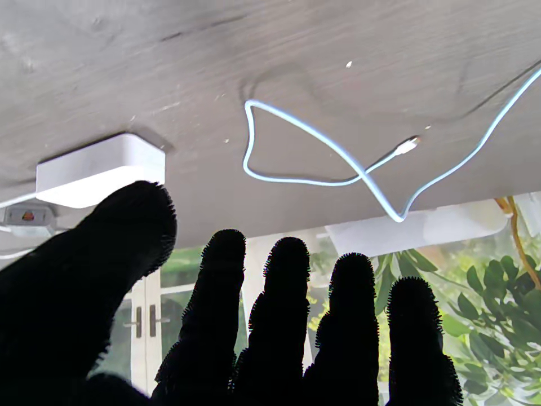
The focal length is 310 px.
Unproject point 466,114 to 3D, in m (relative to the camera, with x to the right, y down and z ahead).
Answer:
(0.164, -0.074, 0.264)

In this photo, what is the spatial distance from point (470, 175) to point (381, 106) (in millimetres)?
228

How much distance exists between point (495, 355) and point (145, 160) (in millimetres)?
542

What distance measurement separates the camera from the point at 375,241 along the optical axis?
1.807 ft

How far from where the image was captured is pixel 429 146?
31.5 cm

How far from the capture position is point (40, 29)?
0.156m

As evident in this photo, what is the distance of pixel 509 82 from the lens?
22.7cm

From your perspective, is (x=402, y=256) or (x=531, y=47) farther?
(x=402, y=256)

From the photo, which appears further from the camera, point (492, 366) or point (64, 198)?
point (492, 366)

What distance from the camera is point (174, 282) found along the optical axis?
70.1 cm

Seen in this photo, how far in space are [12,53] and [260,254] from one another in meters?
0.519

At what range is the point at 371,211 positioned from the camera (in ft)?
1.698

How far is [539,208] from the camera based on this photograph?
1.598ft

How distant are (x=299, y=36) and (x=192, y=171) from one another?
0.193 meters

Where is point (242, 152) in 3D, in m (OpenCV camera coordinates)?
(-0.027, -0.049, 0.302)

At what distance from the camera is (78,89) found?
7.90 inches

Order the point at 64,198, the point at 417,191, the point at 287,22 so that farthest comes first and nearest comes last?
the point at 417,191, the point at 64,198, the point at 287,22
